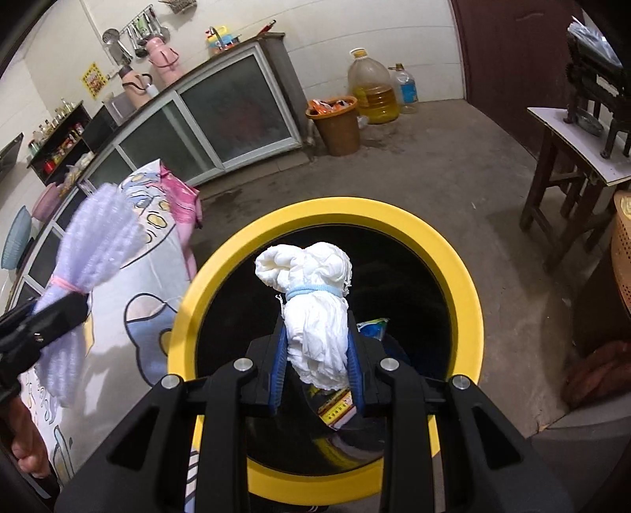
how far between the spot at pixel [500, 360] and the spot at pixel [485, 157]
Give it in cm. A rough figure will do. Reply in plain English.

The distance of the spot at pixel [500, 360] from the spot at pixel [485, 157] is about 92 centimetres.

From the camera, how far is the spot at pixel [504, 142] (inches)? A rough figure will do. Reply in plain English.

The camera is separated from the spot at pixel [504, 142] by 35 inches.

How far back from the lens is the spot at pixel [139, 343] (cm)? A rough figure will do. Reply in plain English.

Seen from the camera, the spot at pixel [139, 343] lies at a depth of 19 centimetres.

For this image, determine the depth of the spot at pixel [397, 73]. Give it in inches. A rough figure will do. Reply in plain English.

The spot at pixel [397, 73] lies at roughly 44 inches from the camera.

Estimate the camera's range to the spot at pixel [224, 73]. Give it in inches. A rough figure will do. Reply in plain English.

Measured from the camera, the spot at pixel [224, 73] is 33 inches away.

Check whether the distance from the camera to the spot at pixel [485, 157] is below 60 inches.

yes

